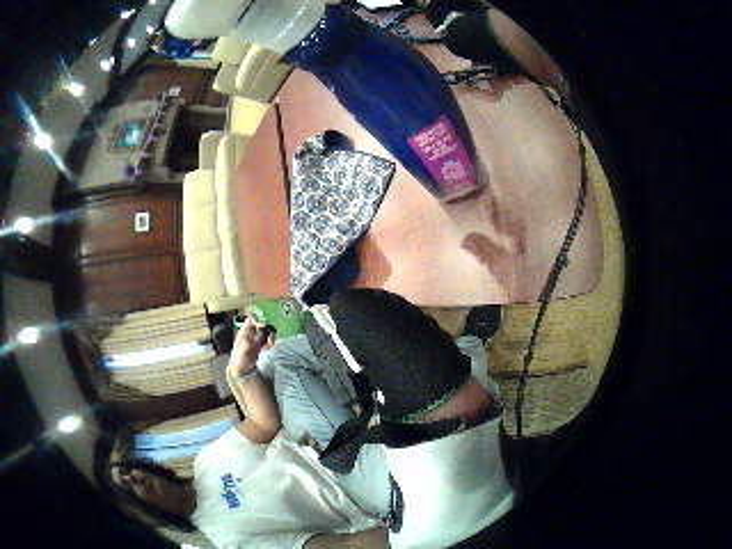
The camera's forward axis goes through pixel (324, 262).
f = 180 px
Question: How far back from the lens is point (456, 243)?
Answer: Approximately 18.9 cm.

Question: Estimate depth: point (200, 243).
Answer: Approximately 164.1 cm.

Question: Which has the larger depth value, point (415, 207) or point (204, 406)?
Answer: Point (204, 406).

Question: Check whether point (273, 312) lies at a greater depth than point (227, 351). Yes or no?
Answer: No.

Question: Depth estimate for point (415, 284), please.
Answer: Approximately 24.2 cm.

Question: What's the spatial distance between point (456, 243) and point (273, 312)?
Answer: Approximately 91.4 cm.

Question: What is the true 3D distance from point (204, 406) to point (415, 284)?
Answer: Approximately 441.7 cm.

